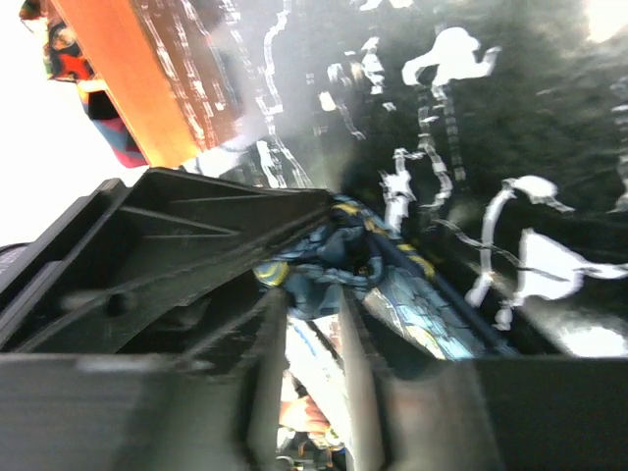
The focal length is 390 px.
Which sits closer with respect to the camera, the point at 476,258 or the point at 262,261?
the point at 476,258

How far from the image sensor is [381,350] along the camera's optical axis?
8.3 cm

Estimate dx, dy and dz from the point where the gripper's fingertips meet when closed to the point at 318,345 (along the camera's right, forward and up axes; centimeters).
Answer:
(0.2, 25.4, -9.2)

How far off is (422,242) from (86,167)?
31.01 inches

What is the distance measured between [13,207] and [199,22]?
0.720 m

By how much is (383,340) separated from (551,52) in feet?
0.210

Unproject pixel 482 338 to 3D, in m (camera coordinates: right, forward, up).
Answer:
(0.048, 0.111, -0.029)

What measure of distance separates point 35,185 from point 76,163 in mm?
80

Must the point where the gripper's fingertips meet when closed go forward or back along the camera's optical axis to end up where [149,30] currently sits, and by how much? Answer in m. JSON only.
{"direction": "forward", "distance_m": 0.145}

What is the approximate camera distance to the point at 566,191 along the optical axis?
6.8 cm

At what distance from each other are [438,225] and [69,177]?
806 millimetres

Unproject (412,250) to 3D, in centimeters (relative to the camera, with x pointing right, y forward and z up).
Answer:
(3.1, 12.6, -0.4)

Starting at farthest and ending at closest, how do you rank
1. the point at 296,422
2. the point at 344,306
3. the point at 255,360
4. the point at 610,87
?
the point at 296,422
the point at 344,306
the point at 255,360
the point at 610,87

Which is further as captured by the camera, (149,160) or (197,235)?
(149,160)

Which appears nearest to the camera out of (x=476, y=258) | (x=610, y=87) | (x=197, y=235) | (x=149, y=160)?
(x=610, y=87)

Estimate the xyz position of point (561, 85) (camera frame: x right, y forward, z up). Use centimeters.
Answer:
(3.8, 5.9, 2.4)

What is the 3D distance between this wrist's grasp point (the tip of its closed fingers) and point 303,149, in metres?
0.058

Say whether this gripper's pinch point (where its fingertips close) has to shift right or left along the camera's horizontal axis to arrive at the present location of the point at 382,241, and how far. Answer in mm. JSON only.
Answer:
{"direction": "right", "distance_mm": 24}

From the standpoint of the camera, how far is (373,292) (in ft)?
0.561

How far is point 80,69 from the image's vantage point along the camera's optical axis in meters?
0.308

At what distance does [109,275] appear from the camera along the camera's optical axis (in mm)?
139

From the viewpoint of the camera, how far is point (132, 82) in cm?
33.2

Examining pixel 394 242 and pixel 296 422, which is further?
pixel 296 422

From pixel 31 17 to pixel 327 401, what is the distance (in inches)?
22.64

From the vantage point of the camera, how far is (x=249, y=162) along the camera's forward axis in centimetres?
24.8

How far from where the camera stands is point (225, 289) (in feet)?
0.538

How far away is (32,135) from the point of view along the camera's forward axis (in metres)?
0.644
